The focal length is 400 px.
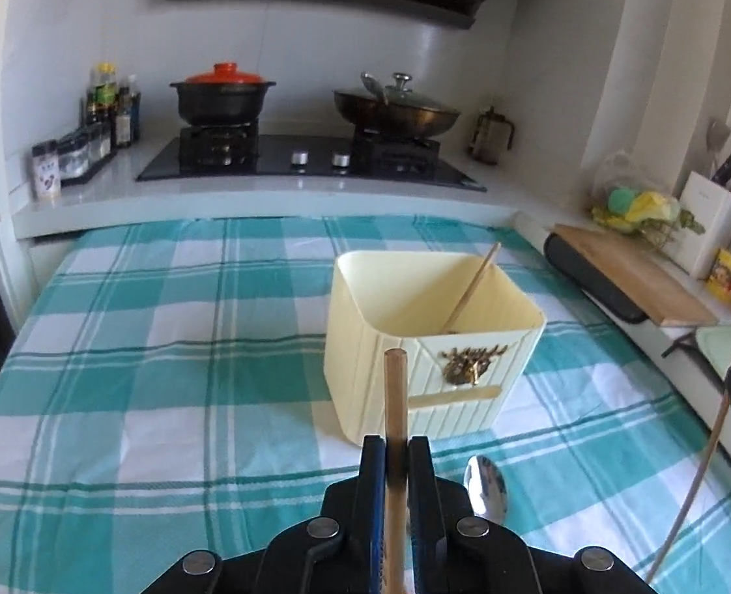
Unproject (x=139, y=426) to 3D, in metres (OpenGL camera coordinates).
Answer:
(-0.205, -0.109, -0.305)

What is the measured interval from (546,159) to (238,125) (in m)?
0.820

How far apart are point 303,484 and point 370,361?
0.379 feet

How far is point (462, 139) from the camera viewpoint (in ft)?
4.277

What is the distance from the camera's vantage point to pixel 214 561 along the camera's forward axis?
63 millimetres

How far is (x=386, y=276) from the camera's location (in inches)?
15.01

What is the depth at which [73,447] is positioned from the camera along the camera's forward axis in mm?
269

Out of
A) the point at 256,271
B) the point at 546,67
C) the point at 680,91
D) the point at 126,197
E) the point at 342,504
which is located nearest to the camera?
the point at 342,504

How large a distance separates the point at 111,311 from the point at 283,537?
472 mm

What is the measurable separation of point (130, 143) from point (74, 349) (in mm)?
818

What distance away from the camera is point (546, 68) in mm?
969

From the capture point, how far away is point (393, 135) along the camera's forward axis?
902mm

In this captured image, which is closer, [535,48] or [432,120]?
[432,120]

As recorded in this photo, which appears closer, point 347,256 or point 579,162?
point 347,256

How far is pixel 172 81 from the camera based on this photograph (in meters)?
0.964

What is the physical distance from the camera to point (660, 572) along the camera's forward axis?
0.737ft

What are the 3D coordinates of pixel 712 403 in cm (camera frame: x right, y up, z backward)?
(46.4, -12.7, -37.6)

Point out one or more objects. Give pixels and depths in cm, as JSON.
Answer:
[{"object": "red-lidded pot", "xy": [223, 94], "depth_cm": 75.5}, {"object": "wooden chopstick", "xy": [394, 384], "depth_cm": 13.3}, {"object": "teal checked tablecloth", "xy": [168, 371], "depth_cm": 36.8}, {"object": "spoon", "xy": [485, 488], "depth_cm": 28.5}, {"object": "wok", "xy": [396, 107], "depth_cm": 81.3}, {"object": "cream ribbed container", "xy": [370, 345], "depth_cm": 27.4}]
